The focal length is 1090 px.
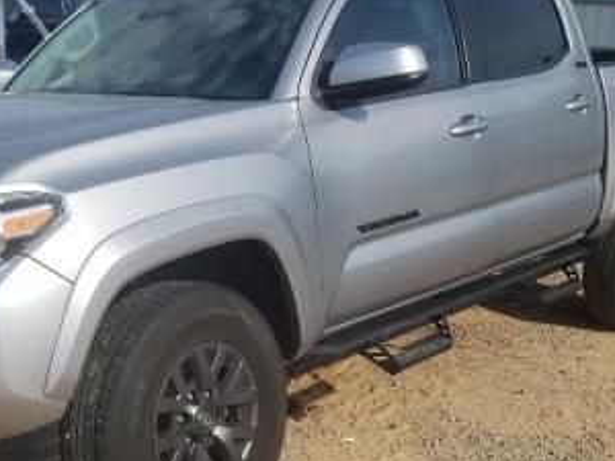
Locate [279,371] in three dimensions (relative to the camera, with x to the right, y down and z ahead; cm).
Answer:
(-9, 45, 344)

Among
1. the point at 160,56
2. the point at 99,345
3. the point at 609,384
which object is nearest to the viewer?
the point at 99,345

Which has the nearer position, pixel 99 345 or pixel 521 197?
pixel 99 345

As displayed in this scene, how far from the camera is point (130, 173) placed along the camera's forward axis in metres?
3.04

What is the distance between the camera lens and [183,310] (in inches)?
121

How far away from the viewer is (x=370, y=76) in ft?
11.6

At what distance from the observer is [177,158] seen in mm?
3189

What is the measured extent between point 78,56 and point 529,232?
2047 mm

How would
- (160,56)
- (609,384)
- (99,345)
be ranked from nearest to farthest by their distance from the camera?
(99,345) → (160,56) → (609,384)

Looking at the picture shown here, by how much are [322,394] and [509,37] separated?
1739 millimetres

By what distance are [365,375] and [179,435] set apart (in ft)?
6.38

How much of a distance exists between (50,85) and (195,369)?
169cm

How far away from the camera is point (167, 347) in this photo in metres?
3.01

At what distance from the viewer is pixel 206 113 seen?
345 cm

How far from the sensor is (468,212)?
434cm

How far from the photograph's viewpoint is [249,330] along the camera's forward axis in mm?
3305

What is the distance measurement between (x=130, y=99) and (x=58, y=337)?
1.30 meters

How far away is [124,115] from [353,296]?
1.03m

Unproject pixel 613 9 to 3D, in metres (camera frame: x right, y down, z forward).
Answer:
(5.01, -3.64, 18.86)

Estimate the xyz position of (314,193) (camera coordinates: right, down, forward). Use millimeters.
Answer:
(20, -119, 3573)

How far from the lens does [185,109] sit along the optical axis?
11.6 ft

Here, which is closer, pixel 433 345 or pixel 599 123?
pixel 433 345

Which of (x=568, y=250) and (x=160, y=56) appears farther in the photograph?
(x=568, y=250)
